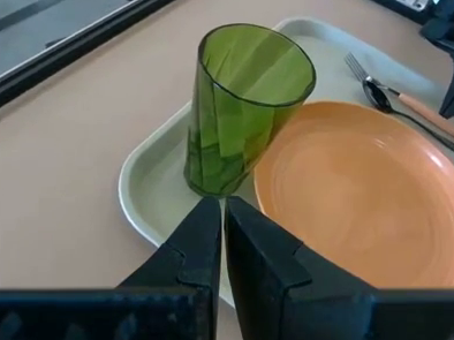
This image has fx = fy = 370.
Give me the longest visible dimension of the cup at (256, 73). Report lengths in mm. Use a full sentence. The overall length of the cup at (256, 73) works out to 146 mm.
